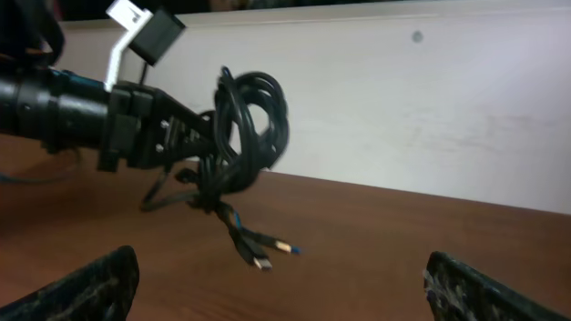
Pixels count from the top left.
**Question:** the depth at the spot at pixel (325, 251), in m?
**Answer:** 0.527 m

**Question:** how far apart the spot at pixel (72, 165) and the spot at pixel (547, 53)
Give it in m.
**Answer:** 1.162 m

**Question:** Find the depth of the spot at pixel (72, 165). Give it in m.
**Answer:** 0.883 m

